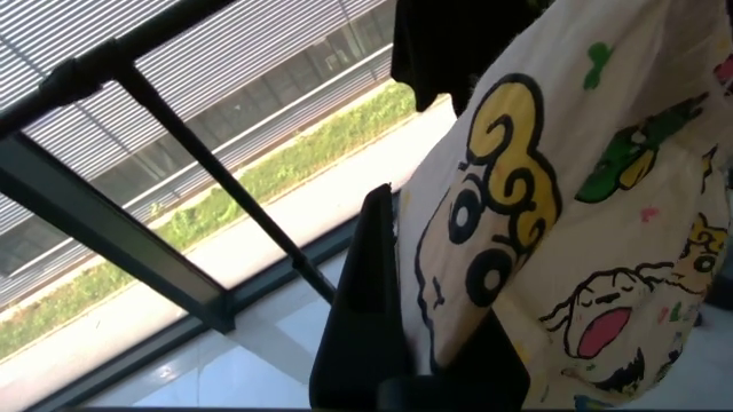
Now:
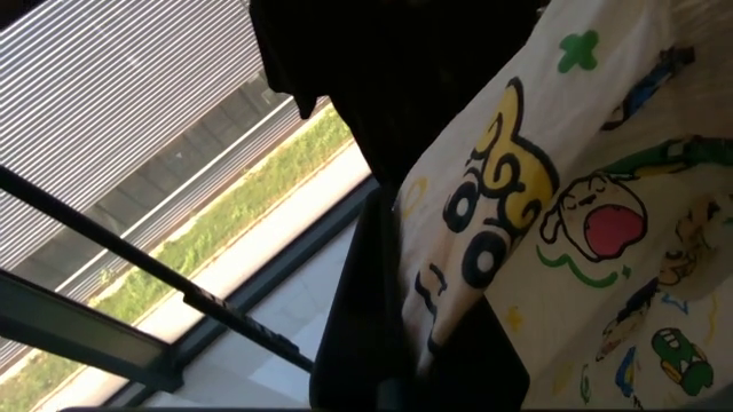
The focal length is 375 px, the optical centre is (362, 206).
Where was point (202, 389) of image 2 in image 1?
[250, 338]
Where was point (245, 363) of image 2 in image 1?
[290, 324]
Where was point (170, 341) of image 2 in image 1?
[227, 287]
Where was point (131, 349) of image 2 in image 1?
[195, 287]
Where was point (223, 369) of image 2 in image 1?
[271, 321]
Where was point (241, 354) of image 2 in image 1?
[287, 314]
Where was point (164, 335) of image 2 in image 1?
[222, 281]
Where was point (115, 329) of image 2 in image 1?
[183, 266]
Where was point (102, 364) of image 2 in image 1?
[171, 296]
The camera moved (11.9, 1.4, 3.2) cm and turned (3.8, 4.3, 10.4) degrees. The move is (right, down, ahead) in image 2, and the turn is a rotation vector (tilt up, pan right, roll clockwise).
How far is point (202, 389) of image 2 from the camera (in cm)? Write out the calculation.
In image 1: (250, 338)
Lens distortion: small
With the camera's turn undone = (250, 338) rotated by (-3.8, -4.3, -10.4) degrees = (245, 392)
Parallax in x = 245 - 202 = 43 px
Pixels from centre = 245 - 362 = -117 px
Depth = (focal length * move right - pixels from centre * move ahead) / parallax = (375 * 11.9 - (-117) * 3.2) / 43 = (4462.5 - (-374.4)) / 43 = 4836.9 / 43 = 112.5 cm
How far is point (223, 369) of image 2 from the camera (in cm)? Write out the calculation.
In image 1: (271, 321)
Lens distortion: small
With the camera's turn undone = (271, 321) rotated by (-3.8, -4.3, -10.4) degrees = (264, 369)
Parallax in x = 264 - 223 = 41 px
Pixels from centre = 264 - 362 = -98 px
Depth = (focal length * move right - pixels from centre * move ahead) / parallax = (375 * 11.9 - (-98) * 3.2) / 41 = (4462.5 - (-313.6)) / 41 = 4776.1 / 41 = 116.5 cm
